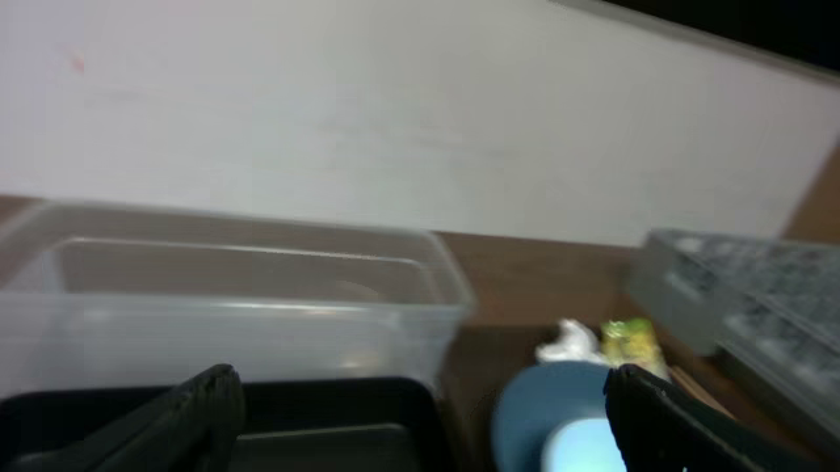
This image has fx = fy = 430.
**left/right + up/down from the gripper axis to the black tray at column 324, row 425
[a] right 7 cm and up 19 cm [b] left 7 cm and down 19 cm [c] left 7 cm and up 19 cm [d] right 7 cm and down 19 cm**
[b] left 7 cm and down 19 cm

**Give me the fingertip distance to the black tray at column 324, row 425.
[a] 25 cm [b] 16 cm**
[a] 25 cm

